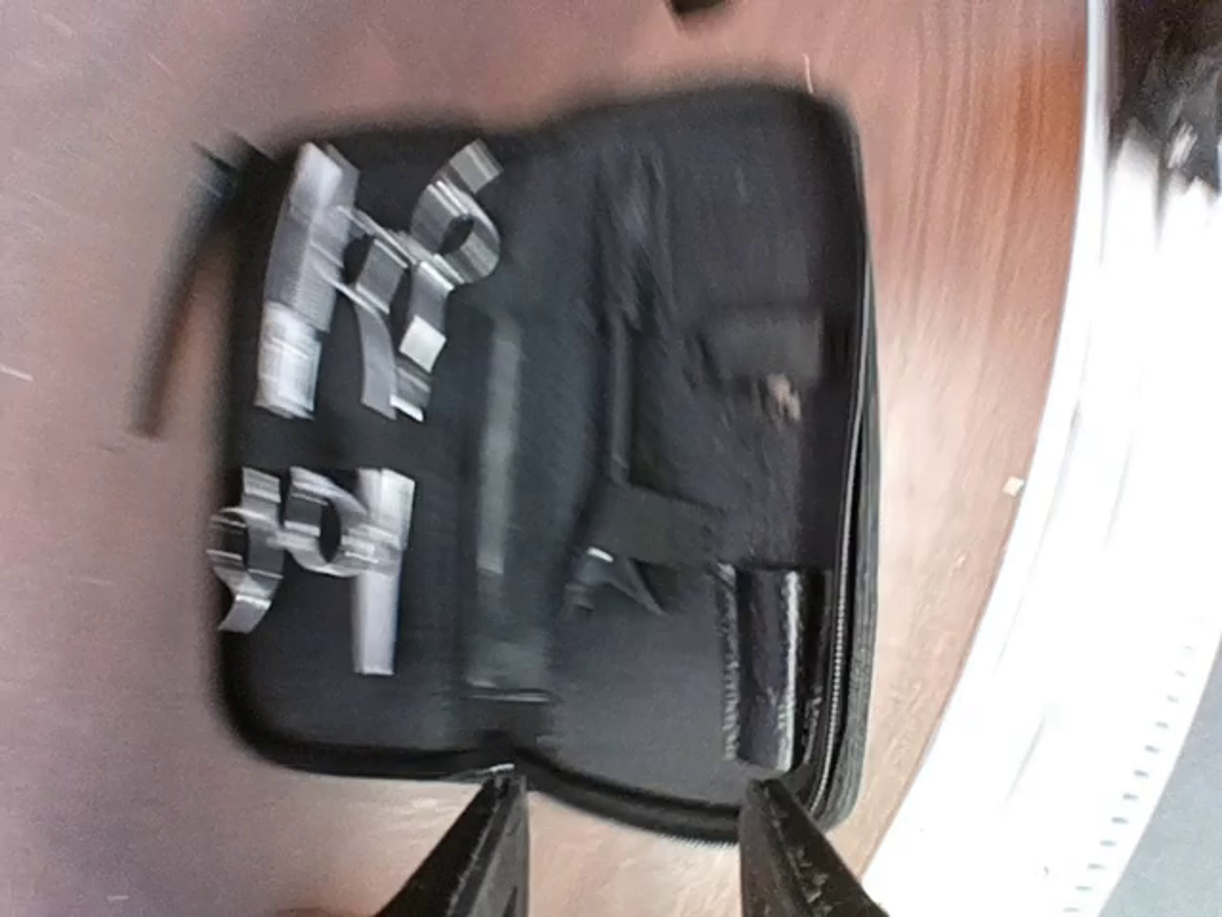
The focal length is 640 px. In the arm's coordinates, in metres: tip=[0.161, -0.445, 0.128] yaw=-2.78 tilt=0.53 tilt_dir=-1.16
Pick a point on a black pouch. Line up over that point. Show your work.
Black pouch: pixel (631, 602)
Going straight down, the gripper lands at: (643, 689)
Offset right in the picture ≈ -0.004 m
Offset up in the picture ≈ 0.026 m
Picture right, in the arm's axes = (cos(yaw), sin(yaw)) = (cos(-2.78), sin(-2.78)) = (-0.935, -0.354)
Picture up, in the arm's axes = (-sin(yaw), cos(yaw)) = (0.354, -0.935)
Move = offset right × picture right + offset up × picture up = -0.004 × (-0.935, -0.354) + 0.026 × (0.354, -0.935) = (0.013, -0.023) m
Target = tip + move = (0.161, -0.445) + (0.013, -0.023) = (0.174, -0.468) m
Length of the move = √(0.013² + (-0.023)²) = 0.026 m
Lined up to begin with (within 0.02 m)? 0.026 ≥ 0.02, so no
